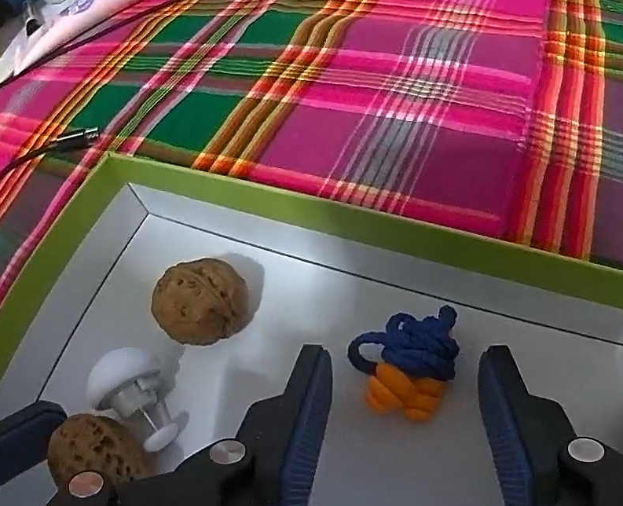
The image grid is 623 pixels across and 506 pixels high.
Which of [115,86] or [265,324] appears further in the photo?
[115,86]

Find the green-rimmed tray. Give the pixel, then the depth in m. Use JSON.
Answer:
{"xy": [482, 252], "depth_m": 0.111}

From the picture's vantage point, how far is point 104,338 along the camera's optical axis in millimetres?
161

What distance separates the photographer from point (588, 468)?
0.215 ft

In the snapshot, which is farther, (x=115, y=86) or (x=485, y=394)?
(x=115, y=86)

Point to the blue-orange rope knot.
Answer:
[408,367]

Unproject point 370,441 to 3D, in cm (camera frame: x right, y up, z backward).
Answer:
(1.4, -5.0, -12.2)

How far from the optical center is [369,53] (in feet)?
0.711

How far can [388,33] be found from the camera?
0.737 feet

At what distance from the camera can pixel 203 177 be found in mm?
144

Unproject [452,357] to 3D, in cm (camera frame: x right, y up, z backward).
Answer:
(3.5, -2.6, -11.6)

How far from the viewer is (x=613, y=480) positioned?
0.201 feet

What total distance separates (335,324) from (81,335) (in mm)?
96

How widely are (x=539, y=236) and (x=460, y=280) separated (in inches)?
1.58

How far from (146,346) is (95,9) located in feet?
0.957

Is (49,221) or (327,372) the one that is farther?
(49,221)

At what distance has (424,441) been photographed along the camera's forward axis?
118 millimetres

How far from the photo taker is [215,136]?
0.206 meters

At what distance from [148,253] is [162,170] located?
0.038 meters
